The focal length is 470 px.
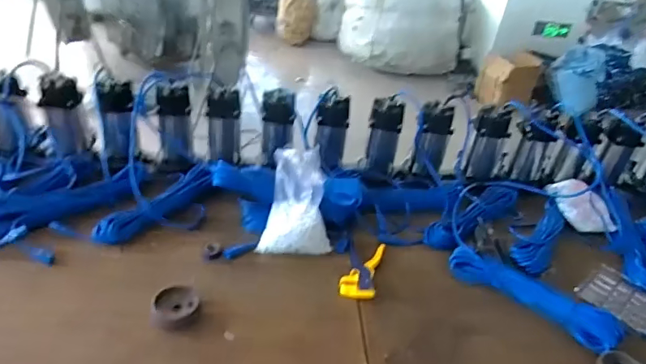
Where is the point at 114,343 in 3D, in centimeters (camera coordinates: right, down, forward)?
(-34.9, 26.9, 78.9)

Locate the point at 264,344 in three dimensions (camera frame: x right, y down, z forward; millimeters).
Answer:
(-107, 298, 870)

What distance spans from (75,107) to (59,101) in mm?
49

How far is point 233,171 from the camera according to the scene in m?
1.154

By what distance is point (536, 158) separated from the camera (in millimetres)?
1378

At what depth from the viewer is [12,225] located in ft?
3.380

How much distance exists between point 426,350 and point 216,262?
0.471 metres

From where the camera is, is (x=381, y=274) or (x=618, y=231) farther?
(x=618, y=231)

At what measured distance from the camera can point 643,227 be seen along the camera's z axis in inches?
48.73

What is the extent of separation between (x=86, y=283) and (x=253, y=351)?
35.3 centimetres

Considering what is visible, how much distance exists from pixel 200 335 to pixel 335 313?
261 millimetres

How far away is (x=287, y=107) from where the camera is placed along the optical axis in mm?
1242

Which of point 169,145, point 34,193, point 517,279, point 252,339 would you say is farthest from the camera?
point 169,145

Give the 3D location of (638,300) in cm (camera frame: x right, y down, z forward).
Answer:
(69.5, 26.0, 104.2)

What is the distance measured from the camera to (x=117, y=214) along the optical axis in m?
1.058

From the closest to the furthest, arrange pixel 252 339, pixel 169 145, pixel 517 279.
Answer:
pixel 252 339, pixel 517 279, pixel 169 145

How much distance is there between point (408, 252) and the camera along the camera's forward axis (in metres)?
1.118

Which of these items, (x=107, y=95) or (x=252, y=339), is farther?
(x=107, y=95)

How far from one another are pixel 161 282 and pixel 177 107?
50.3cm

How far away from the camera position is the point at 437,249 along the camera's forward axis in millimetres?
1136

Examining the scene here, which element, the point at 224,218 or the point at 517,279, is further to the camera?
the point at 224,218

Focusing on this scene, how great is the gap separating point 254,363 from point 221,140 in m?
0.649

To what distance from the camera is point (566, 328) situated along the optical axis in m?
0.937
